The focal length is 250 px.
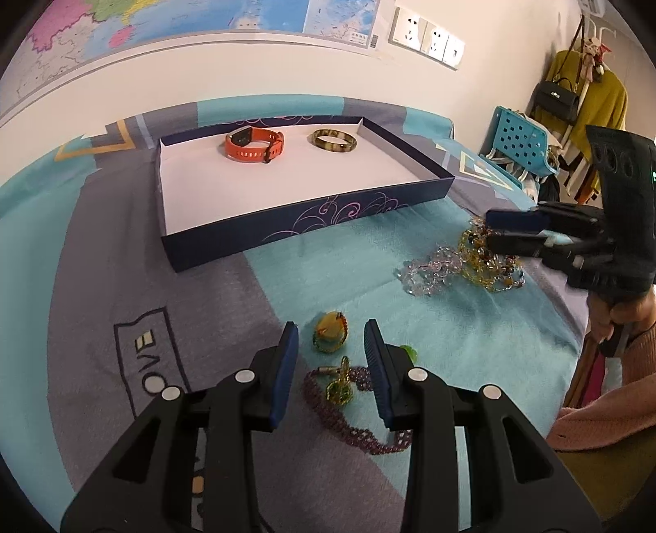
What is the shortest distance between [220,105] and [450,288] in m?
0.37

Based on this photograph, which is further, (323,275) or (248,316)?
(323,275)

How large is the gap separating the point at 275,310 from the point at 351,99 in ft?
1.40

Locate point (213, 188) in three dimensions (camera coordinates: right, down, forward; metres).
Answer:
(-0.106, -0.069, 0.205)

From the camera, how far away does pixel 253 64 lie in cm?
27.6

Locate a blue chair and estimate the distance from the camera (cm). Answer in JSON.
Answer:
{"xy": [520, 144], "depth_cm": 61.8}

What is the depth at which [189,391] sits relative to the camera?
0.10 meters

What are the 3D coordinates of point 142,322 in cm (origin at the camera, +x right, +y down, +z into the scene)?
(-10.9, 3.4, 11.4)

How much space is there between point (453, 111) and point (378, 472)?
777 millimetres

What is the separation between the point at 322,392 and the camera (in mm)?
115

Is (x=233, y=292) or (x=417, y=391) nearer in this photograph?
(x=417, y=391)

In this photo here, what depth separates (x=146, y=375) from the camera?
3.80 inches

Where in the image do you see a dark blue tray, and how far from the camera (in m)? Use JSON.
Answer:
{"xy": [306, 229], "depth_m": 0.188}

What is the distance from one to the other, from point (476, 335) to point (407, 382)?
11.6 centimetres

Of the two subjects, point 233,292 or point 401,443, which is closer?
point 401,443

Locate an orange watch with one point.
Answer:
(253, 144)

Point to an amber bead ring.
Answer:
(330, 329)

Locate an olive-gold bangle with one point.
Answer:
[332, 140]

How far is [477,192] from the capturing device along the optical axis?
31.9 cm

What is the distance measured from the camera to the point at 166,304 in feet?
0.42

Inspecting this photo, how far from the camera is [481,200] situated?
0.30 metres

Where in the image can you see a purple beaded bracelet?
[349,413]

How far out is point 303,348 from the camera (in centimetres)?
13.1
